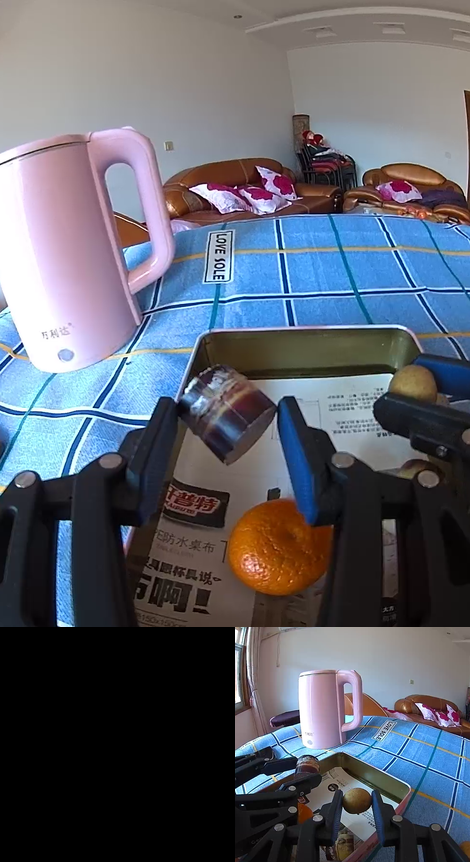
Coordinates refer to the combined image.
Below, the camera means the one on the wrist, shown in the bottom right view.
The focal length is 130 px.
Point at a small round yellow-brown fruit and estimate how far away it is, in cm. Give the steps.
Location: (357, 801)
Edges: (357, 787), (357, 814)
Size in pixels = 814 − 787 = 27 px
Real size ≈ 2.4 cm
Depth = focal length × real size ÷ size in pixels = 130 × 2.4 ÷ 27 = 11.6 cm
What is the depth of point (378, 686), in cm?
209.8
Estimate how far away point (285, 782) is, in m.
0.175
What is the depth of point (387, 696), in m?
2.225
